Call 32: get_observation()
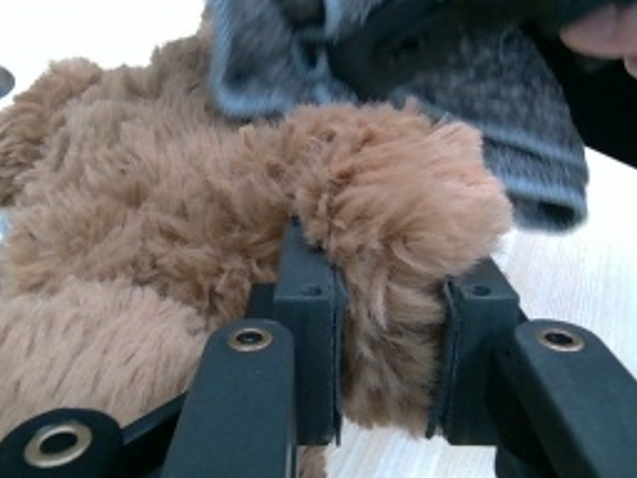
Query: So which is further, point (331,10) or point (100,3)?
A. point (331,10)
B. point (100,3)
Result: B.
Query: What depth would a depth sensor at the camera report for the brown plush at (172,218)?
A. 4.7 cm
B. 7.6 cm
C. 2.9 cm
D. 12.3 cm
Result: D.
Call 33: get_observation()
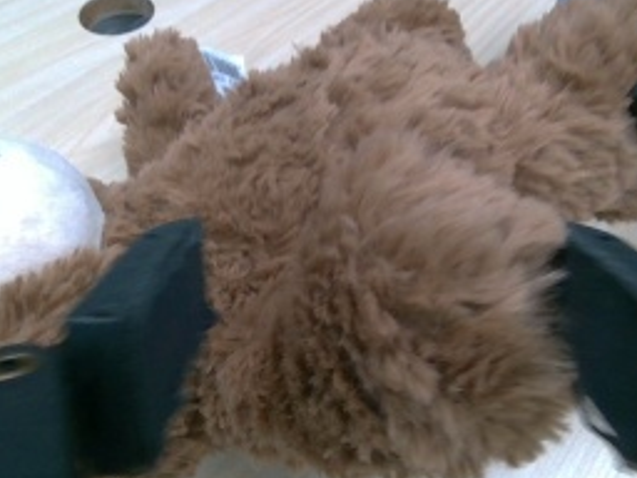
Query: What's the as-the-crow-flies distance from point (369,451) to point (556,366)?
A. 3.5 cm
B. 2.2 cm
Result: A.
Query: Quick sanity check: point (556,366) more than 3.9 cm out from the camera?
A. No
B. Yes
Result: B.
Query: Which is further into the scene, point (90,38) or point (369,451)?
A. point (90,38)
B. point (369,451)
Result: A.
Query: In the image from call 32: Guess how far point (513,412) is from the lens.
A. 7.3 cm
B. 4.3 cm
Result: A.
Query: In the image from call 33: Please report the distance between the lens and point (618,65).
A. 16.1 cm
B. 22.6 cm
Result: A.
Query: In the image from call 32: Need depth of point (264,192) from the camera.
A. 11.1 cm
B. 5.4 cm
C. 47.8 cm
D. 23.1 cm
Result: A.
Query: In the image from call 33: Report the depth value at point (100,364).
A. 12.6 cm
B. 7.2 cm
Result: B.
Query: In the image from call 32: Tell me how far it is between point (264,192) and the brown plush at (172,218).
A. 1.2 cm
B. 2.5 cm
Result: B.
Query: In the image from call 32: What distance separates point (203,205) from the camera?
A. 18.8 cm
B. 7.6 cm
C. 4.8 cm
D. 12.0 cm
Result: D.
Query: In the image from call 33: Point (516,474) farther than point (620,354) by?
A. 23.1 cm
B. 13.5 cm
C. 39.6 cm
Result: B.
